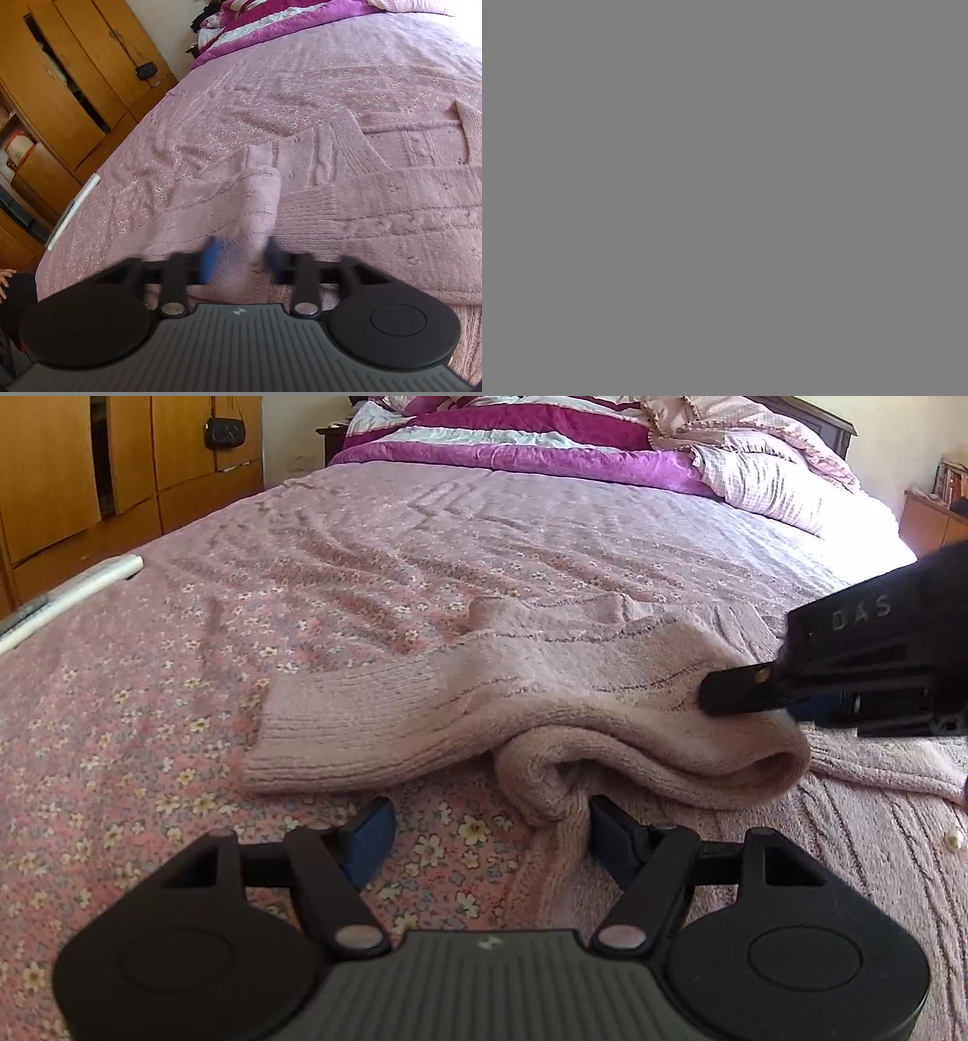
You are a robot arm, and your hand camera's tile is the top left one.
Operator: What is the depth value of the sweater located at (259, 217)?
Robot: ~6.7 inches.
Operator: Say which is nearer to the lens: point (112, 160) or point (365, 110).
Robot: Point (365, 110).
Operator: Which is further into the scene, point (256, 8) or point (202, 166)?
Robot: Point (256, 8).
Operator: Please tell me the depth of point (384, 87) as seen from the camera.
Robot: ~9.7 inches.
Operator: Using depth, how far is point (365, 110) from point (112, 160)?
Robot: ~25.6 inches.
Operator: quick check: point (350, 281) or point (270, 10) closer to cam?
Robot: Point (350, 281).
